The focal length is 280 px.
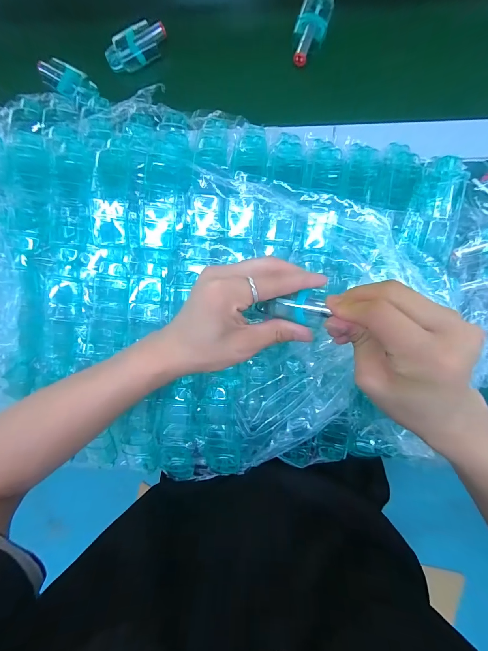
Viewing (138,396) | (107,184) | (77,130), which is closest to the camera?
(138,396)

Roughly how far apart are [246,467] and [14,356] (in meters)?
0.278

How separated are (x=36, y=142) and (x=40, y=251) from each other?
0.369ft

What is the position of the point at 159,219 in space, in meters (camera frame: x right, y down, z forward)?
(-0.089, -0.111, 0.294)

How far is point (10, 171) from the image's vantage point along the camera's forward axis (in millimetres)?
295

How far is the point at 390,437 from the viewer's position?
0.292m

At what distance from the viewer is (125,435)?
0.316m

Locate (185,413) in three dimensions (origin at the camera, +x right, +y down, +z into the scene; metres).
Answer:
(-0.063, 0.094, 0.301)

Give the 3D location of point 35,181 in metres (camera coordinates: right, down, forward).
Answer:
(-0.220, -0.152, 0.296)

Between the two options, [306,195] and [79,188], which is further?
[79,188]

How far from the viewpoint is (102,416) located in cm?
26.2

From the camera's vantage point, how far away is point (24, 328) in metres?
0.293

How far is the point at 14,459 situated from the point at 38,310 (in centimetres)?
14.4

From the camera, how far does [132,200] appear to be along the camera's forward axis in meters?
0.282

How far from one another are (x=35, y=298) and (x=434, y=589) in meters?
1.131

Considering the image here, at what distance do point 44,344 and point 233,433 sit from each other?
0.745 ft

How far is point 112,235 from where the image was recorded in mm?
286

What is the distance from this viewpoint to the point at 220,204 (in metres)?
0.291

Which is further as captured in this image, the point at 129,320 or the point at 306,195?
the point at 129,320

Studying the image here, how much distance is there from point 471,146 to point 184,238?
60.4 cm

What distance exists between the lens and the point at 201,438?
29.9 cm

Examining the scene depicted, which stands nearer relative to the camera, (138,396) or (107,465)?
(138,396)

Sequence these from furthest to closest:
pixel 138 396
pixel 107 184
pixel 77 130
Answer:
pixel 77 130, pixel 107 184, pixel 138 396
